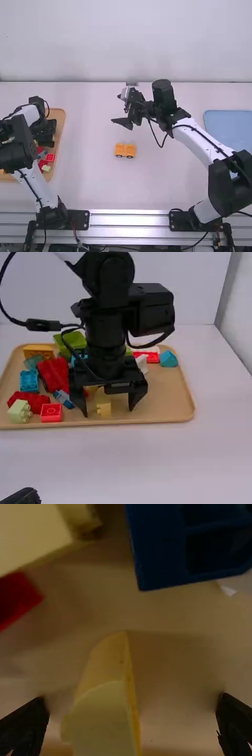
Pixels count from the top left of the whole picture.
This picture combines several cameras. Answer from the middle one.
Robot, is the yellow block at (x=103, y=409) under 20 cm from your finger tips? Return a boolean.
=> False
